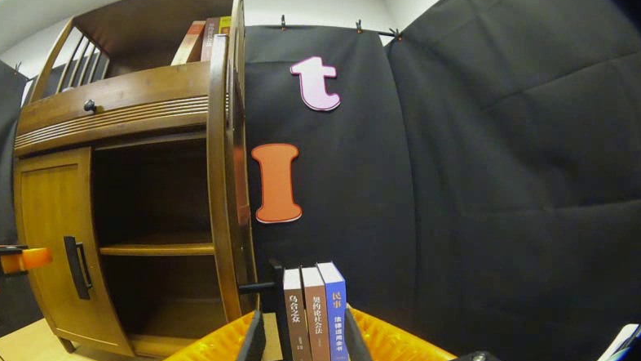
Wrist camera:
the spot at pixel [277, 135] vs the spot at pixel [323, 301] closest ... The spot at pixel [323, 301]
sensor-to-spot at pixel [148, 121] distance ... 395 millimeters
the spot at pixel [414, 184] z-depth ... 1094 millimeters
